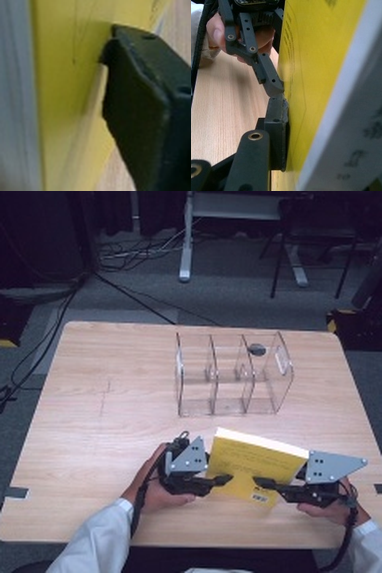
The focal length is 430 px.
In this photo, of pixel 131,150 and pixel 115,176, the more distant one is pixel 115,176.
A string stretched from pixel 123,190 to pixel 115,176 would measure 0.7 cm.
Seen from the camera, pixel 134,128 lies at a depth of 9.0 cm.
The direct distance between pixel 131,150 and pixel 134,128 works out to 0.5 cm.
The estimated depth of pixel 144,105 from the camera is 8.5 cm.
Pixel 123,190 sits 17.9 cm from the camera.
